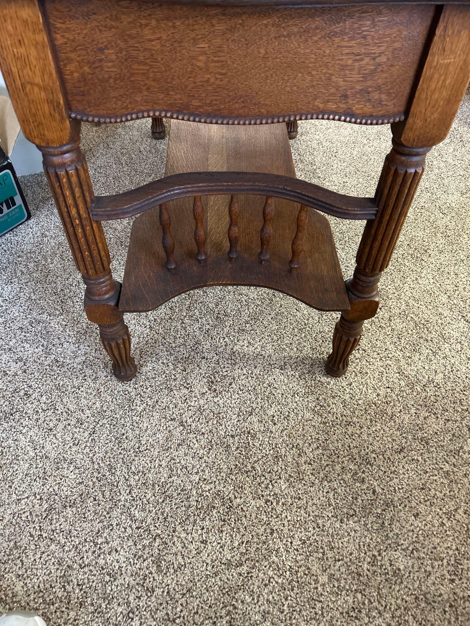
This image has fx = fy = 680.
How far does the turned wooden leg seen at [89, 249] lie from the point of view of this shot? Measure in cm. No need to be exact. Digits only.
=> 123
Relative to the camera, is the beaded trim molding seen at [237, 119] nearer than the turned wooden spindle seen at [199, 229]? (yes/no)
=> Yes.
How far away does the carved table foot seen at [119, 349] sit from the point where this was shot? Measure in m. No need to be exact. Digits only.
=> 1.43
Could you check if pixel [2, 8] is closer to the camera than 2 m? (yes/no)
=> Yes.
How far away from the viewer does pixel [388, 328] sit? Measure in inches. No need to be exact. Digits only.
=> 64
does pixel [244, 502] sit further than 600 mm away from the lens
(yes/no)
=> Yes.
